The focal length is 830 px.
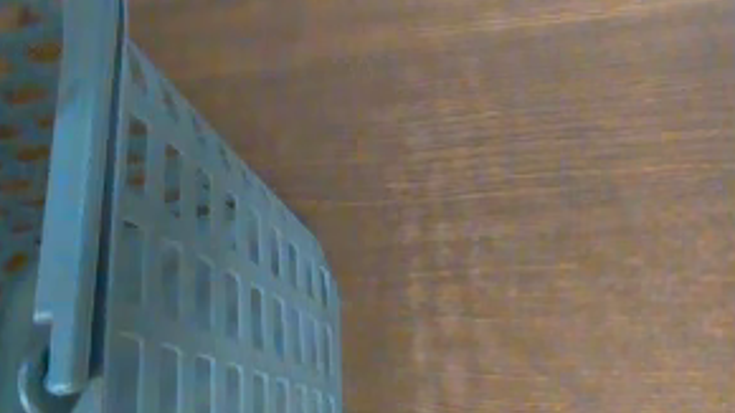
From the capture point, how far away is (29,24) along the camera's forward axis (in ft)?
1.05

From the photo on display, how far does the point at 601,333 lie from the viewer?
432mm

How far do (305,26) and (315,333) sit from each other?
23.3 cm

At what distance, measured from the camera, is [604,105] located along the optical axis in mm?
471

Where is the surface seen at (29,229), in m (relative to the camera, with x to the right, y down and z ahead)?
(-0.217, 0.015, 0.539)

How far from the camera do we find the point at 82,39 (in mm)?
237

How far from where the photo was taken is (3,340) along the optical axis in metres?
0.55

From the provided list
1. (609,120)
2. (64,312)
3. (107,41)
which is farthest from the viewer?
(609,120)

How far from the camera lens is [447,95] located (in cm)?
51.2

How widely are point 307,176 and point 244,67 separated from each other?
4.06 inches

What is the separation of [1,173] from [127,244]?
26.1 centimetres

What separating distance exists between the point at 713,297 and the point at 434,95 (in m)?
0.20

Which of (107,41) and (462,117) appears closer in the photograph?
(107,41)

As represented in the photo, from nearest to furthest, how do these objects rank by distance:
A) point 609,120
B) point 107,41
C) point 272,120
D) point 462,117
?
point 107,41, point 609,120, point 462,117, point 272,120

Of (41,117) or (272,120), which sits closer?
(41,117)

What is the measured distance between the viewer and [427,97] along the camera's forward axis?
518 millimetres

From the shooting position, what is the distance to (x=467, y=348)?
457mm

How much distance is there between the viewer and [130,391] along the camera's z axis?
241 millimetres

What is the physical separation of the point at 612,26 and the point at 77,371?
38.5 centimetres

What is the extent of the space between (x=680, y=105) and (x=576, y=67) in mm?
65

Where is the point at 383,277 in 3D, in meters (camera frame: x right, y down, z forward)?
(0.010, 0.042, 0.491)

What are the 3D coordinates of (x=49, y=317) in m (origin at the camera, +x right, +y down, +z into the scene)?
(-0.079, 0.028, 0.207)

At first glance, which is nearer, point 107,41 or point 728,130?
point 107,41
